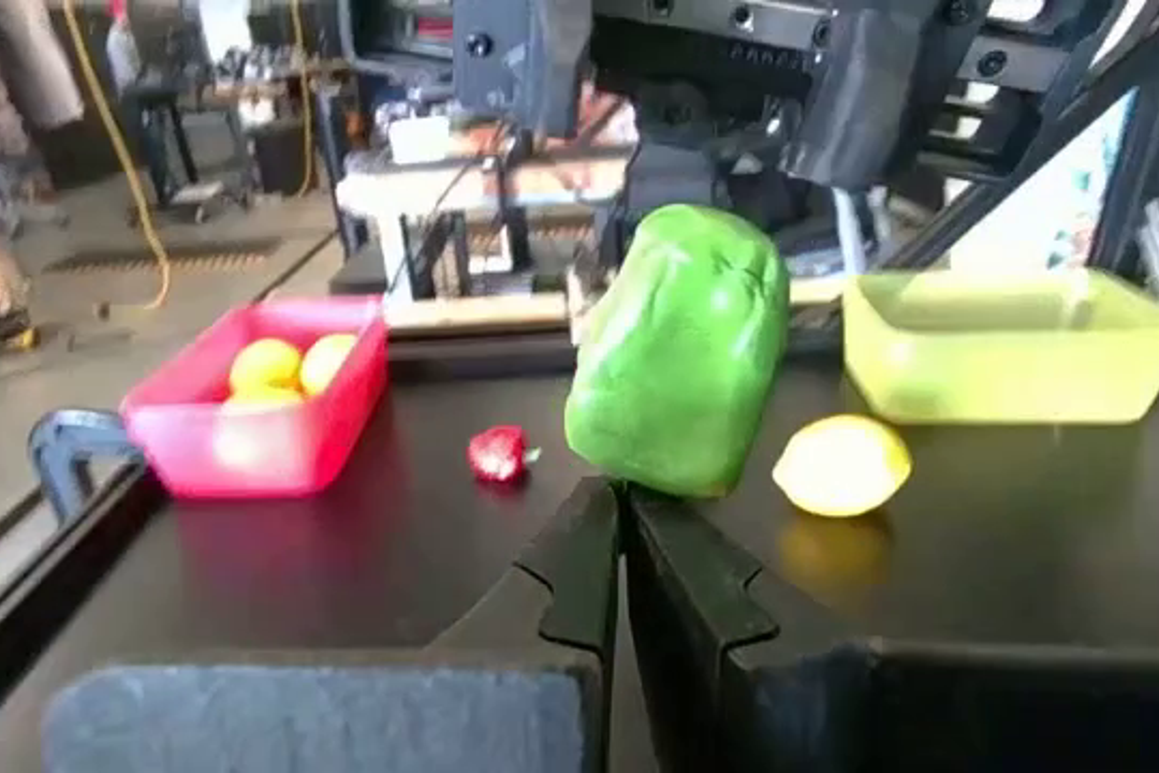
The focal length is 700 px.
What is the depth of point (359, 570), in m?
0.373
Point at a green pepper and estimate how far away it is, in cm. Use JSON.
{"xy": [681, 346], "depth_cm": 9.6}
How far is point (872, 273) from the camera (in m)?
0.550
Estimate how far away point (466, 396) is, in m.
0.548
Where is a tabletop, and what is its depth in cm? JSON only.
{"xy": [406, 535], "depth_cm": 39.7}
